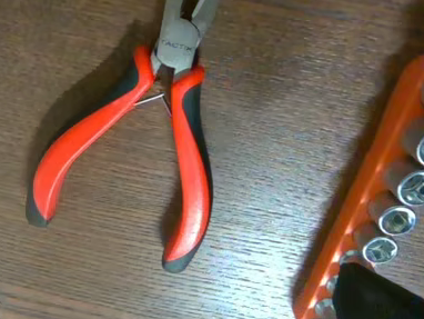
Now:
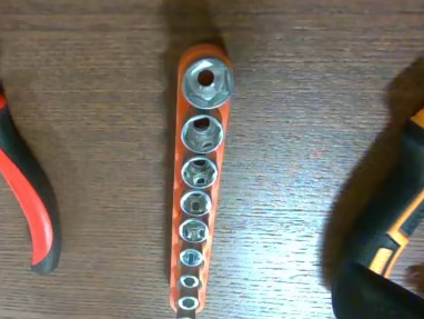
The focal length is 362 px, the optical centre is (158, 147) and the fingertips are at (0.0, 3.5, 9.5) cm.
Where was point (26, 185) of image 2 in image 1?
[196, 169]
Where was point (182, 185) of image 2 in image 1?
[386, 199]
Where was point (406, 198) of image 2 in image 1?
out of view
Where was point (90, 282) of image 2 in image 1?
[205, 289]
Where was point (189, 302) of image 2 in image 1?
out of view
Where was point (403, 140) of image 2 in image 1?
out of view
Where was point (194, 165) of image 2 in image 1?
[414, 179]
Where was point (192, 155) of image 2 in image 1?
[418, 168]
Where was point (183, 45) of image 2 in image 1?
[416, 50]
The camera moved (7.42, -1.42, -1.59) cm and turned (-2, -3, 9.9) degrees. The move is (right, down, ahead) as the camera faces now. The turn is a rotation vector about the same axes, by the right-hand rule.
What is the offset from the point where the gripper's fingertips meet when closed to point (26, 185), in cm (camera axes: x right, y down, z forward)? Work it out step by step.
Match in image 1: (196, 169)
Lens distortion: small
Without the rotation = (196, 169) rotated by (2, 3, -9.9) degrees = (217, 148)
Shift in x = 217 - 26 = 191 px
Pixels from centre = 217 - 158 = 59 px
Depth = (focal length * move right - pixels from centre * move ahead) / shift = (362 * 7.42 - 59 * (-1.59)) / 191 = (2686.04 - (-93.81)) / 191 = 2779.85 / 191 = 14.6 cm
Right of the camera = (x - centre x) * depth / focal length = (26 - 158) * 14.6 / 362 = -5.3 cm
Down from the camera = (y - centre y) * depth / focal length = (185 - 147) * 14.6 / 362 = 1.5 cm
From the fingertips = (right, down, depth) - fingertips = (-5.3, 1.5, 14.6) - (0.0, 3.5, 9.5) = (-5.3, -2.0, 5.1) cm
Is that point where the fingertips would close? no
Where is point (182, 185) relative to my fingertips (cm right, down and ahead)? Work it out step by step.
Match in image 1: (386, 199)
Lens distortion: small
Without the rotation = (386, 199) rotated by (2, 3, -9.9) degrees = (417, 145)
Shift in x = 417 - 182 = 235 px
Pixels from centre = 417 - 158 = 259 px
Depth = (focal length * move right - pixels from centre * move ahead) / shift = (362 * 7.42 - 259 * (-1.59)) / 235 = (2686.04 - (-411.81)) / 235 = 3097.85 / 235 = 13.2 cm
Right of the camera = (x - centre x) * depth / focal length = (182 - 158) * 13.2 / 362 = 0.9 cm
Down from the camera = (y - centre y) * depth / focal length = (185 - 147) * 13.2 / 362 = 1.4 cm
From the fingertips = (right, down, depth) - fingertips = (0.9, 1.4, 13.2) - (0.0, 3.5, 9.5) = (0.9, -2.1, 3.7) cm
Is that point where the fingertips would close? no
